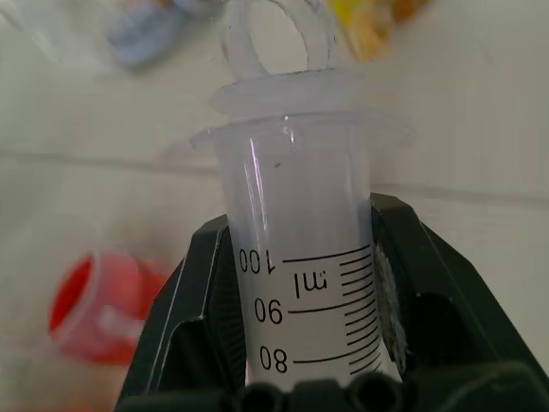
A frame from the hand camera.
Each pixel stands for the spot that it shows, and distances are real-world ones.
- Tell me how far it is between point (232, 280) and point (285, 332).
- 1.5 cm.
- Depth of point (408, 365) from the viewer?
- 6.7 cm.
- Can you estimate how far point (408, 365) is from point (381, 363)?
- 1.8 cm.
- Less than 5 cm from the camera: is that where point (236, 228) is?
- No.
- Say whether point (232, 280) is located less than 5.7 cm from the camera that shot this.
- No.
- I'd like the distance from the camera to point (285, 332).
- 7.7 cm.
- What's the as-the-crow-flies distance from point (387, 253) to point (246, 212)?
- 2.9 cm.
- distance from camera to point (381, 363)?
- 8.4 cm.
